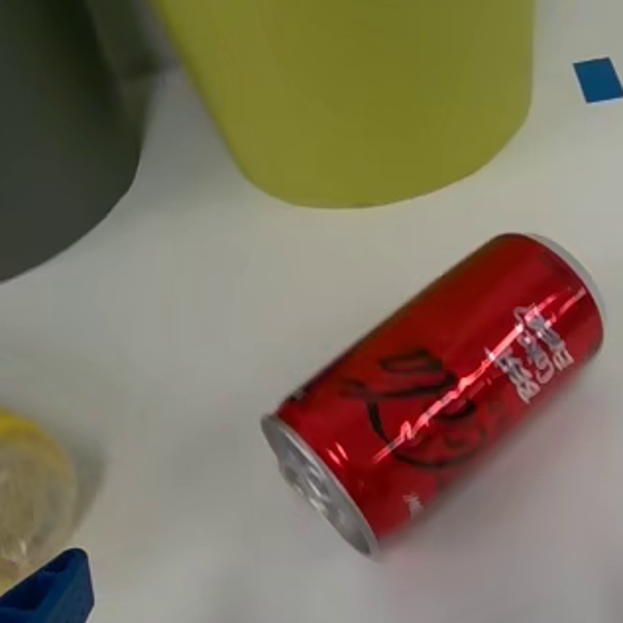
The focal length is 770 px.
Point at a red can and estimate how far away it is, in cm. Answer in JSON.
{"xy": [378, 437], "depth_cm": 21.1}
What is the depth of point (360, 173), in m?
0.338
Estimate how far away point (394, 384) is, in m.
0.217
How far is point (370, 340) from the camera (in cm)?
22.9
